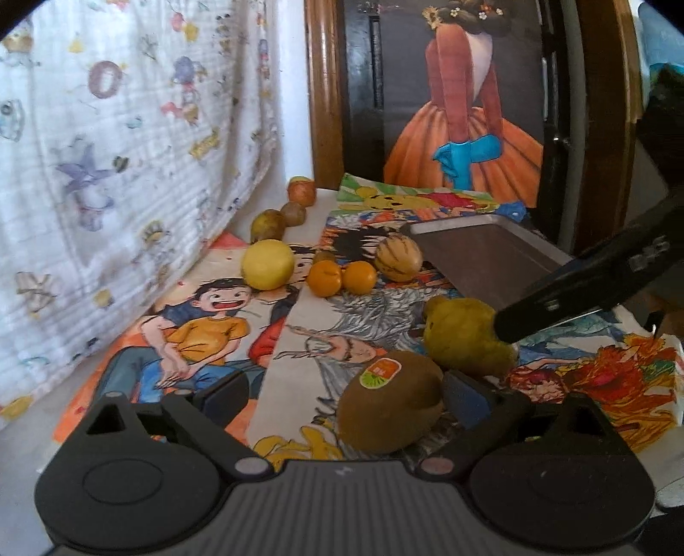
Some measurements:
**camera to the metal tray at (483, 251) distance pls
[millimeters] Leave out the unit. (Use NOT_FOUND if it's out of view.)**
406

**If I'm looking through this camera, how far away is the kiwi in millimeters? Leave out the unit. (Use NOT_FOUND if it's out of view.)**
144

**Next: the spot at (336, 455) or the striped melon, which is closer to the camera? (Use NOT_FOUND if it's out of view.)**
spot at (336, 455)

**If I'm looking through this camera, how far away is the spot at (413, 29) in millimeters? Leave out the unit.**
693

**I'd like the distance from the camera to the spot at (437, 441). [millimeters] Leave out the unit.**
159

